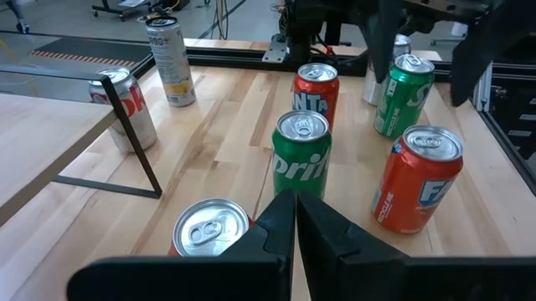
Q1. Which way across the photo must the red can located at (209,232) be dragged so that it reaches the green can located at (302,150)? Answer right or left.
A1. right

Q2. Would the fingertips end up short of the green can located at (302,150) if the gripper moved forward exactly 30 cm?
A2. No

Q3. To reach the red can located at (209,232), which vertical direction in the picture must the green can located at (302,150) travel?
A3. down

